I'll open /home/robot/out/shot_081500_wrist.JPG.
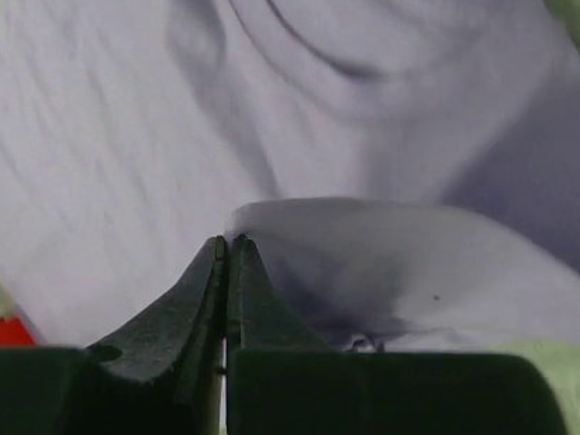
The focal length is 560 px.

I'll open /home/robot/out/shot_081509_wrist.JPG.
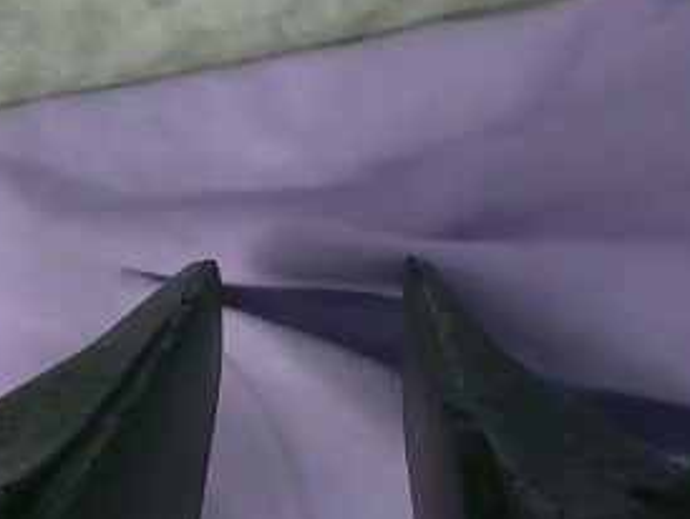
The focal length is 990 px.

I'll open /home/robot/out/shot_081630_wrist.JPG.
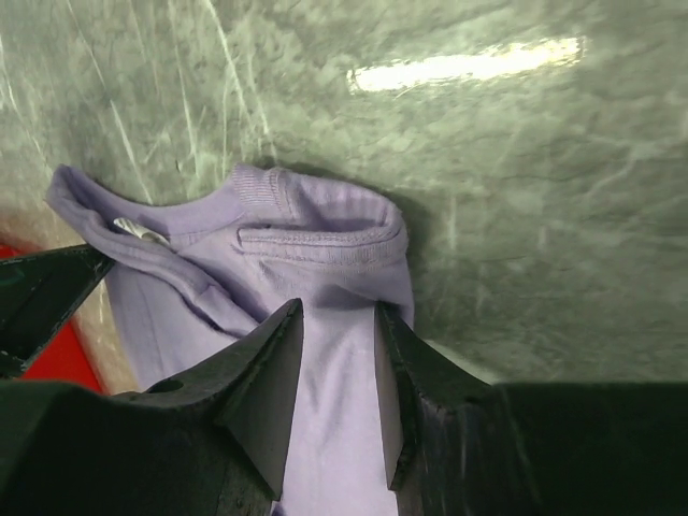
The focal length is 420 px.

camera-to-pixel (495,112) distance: 4.0 inches
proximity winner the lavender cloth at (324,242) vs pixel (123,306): the lavender cloth at (324,242)
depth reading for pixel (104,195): 9.6 inches
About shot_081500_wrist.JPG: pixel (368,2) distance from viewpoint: 9.4 inches
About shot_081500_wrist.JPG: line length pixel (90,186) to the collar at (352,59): 10.9 inches
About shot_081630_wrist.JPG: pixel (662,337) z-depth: 3.9 inches
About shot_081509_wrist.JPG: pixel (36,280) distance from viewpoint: 8.4 inches
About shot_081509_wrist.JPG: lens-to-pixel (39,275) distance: 8.4 inches
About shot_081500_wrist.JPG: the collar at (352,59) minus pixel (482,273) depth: 1.4 inches
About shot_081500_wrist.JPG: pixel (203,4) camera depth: 11.6 inches
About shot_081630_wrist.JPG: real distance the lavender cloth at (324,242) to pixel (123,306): 7.8 inches
